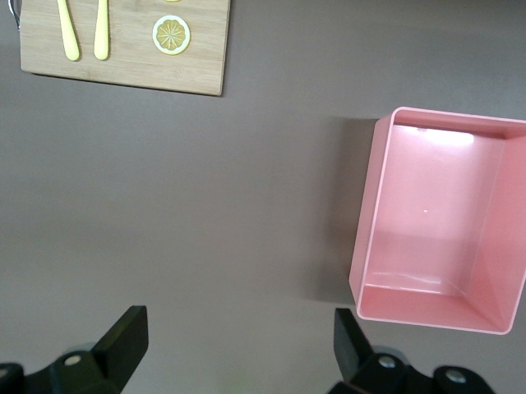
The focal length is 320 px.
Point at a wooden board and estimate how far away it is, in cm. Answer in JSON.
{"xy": [136, 63], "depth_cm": 51.1}
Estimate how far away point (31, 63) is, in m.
0.52
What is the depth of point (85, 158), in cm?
55.5
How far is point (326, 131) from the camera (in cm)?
53.6
